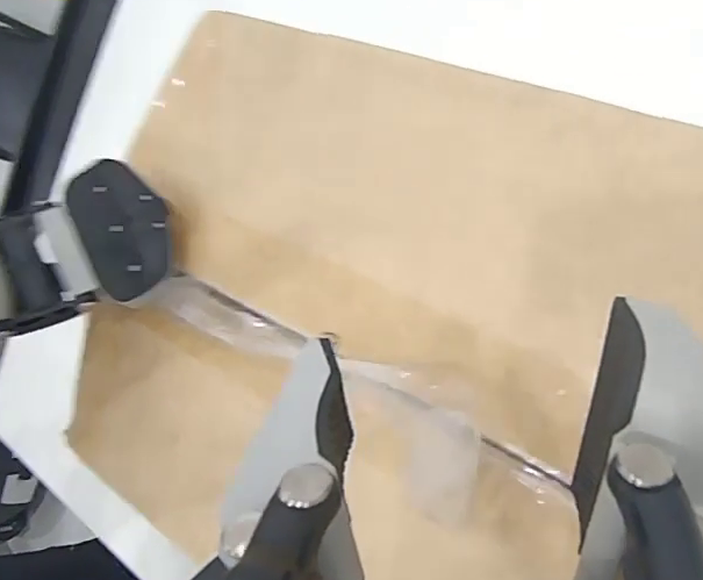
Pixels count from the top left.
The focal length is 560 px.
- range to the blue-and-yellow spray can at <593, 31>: can't see any blue-and-yellow spray can
- camera-to-box at <458, 202> distance: 20.4 centimeters
